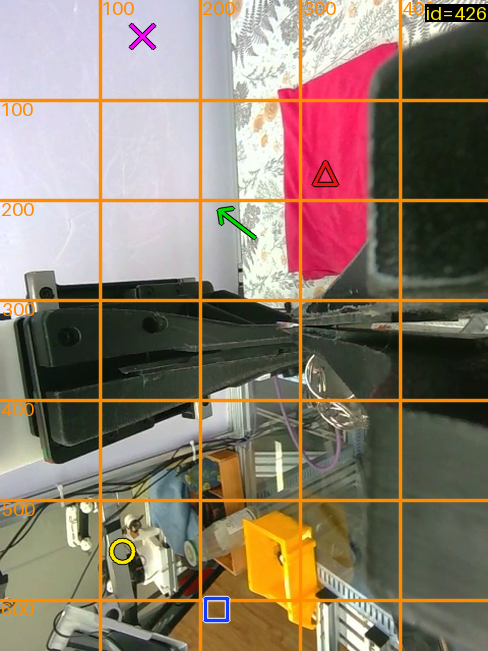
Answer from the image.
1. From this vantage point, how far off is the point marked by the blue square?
211.6 cm
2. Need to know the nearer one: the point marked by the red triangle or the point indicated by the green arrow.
The point marked by the red triangle
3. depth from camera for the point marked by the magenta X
74.3 cm
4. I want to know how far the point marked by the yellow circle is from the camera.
73.1 cm
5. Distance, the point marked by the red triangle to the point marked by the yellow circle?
75.2 cm
